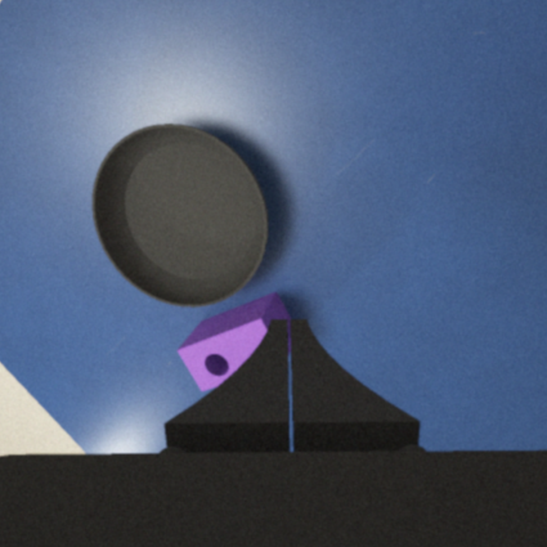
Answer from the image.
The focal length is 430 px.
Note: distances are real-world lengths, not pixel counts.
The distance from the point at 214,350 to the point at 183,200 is 13 cm.
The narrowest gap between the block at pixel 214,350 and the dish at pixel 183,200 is 2 cm.
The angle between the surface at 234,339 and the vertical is 90 degrees.
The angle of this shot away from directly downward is 25 degrees.
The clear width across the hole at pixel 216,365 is 2 cm.
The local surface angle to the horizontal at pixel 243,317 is 90 degrees.
